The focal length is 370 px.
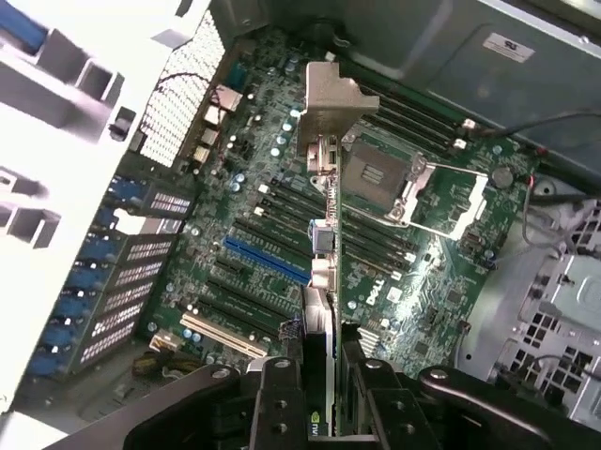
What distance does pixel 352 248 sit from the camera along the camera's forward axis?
1.149 feet

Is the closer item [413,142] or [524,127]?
[524,127]

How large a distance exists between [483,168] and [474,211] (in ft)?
0.249

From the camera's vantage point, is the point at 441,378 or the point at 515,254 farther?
the point at 515,254

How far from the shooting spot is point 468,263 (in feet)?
1.160

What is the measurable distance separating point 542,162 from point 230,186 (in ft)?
1.019

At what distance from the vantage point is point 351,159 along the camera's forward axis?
0.351m

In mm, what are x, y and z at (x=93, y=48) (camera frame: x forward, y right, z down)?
(369, -208, -183)

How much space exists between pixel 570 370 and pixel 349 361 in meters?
0.282

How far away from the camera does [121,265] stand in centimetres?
25.4

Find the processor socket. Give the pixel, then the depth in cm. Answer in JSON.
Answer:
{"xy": [375, 173], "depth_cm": 35.2}

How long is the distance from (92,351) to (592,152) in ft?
1.440

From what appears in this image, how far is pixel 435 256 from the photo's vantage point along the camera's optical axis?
1.157 feet

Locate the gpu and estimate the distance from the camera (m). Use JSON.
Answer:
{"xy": [319, 309], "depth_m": 0.144}

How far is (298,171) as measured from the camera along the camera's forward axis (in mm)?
346

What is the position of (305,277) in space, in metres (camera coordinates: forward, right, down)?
(0.350, 0.006, 0.046)

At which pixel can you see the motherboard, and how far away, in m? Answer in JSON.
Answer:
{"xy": [442, 281], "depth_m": 0.352}

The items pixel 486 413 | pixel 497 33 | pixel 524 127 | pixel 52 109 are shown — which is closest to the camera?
pixel 486 413

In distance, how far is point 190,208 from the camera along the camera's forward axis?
348 millimetres

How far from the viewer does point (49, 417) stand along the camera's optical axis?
0.215m
